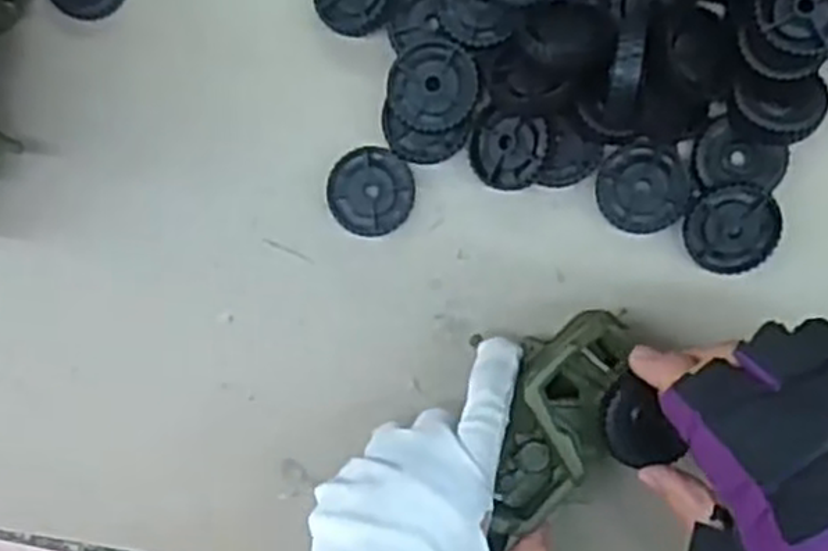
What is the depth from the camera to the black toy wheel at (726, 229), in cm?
47.6
